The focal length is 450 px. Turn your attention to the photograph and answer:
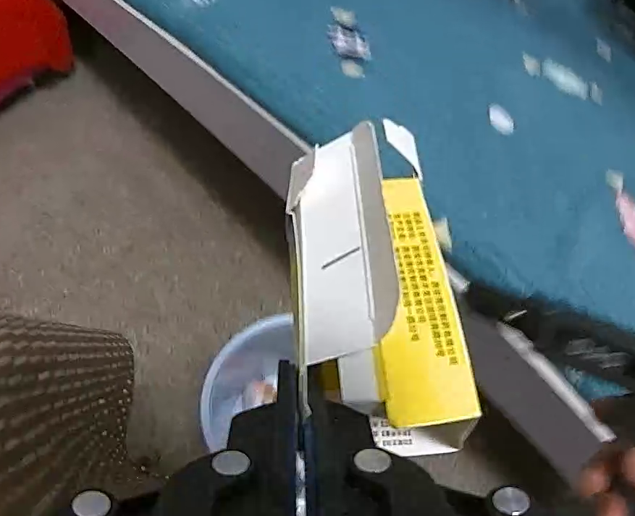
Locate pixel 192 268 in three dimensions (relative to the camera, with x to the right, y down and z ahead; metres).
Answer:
(-0.246, 0.020, 0.860)

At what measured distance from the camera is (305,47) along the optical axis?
58.1 centimetres

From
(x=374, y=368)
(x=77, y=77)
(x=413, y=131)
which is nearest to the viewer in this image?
(x=374, y=368)

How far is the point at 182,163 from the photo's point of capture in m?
0.967

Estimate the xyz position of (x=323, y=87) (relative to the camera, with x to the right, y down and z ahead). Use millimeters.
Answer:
(9, -219, 545)

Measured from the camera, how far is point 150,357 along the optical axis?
30.17 inches

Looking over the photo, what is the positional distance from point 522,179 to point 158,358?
2.197ft

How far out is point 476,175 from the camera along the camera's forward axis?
512mm

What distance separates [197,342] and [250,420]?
74.2cm

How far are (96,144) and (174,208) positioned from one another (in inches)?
11.22

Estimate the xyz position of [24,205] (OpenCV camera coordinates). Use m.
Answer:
(-0.664, -0.121, 0.853)

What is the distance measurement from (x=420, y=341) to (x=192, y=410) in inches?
28.36

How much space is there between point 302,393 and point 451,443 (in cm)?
4.0

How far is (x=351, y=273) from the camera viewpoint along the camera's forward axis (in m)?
0.123

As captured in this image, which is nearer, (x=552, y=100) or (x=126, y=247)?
(x=552, y=100)

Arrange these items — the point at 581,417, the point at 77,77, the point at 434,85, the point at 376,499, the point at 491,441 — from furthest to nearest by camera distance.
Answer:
1. the point at 77,77
2. the point at 491,441
3. the point at 434,85
4. the point at 581,417
5. the point at 376,499

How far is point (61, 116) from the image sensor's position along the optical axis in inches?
38.49

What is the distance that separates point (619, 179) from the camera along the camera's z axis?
1.882ft

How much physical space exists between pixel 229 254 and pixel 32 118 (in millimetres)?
685

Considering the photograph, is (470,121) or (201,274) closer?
(470,121)

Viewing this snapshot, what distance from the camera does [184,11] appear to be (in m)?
0.589

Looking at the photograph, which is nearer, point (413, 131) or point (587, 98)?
point (413, 131)

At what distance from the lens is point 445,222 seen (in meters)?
0.472
